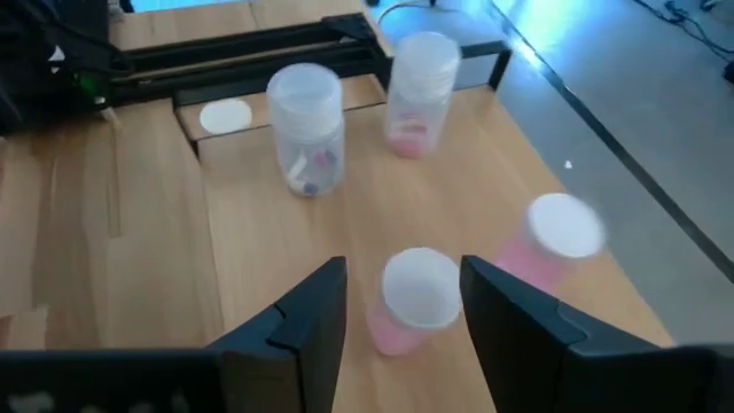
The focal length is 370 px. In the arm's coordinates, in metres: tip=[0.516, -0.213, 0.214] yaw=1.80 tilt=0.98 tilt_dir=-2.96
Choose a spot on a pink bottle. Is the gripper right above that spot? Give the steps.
Pink bottle: pixel (415, 301)
Where the gripper would land: (406, 280)
Error right in the picture ≈ 0.003 m
Error up in the picture ≈ -0.007 m
Picture right, in the arm's axes = (cos(yaw), sin(yaw)) = (cos(1.80), sin(1.80)) = (-0.227, 0.974)
Picture up, in the arm's axes = (-sin(yaw), cos(yaw)) = (-0.974, -0.227)
Move = error right × picture right + error up × picture up = 0.003 × (-0.227, 0.974) + (-0.007) × (-0.974, -0.227) = (0.006, 0.005) m
Goal = tip + move = (0.516, -0.213) + (0.006, 0.005) = (0.522, -0.208) m
Length of the move = √(0.006² + 0.005²) = 0.008 m
Lined up (within 0.02 m)? 0.008 < 0.02, so yes
